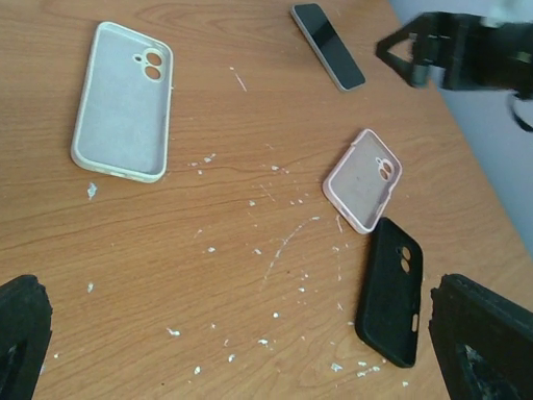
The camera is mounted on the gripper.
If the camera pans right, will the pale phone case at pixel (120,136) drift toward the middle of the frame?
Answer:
no
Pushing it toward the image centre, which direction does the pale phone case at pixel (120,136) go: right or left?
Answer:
right
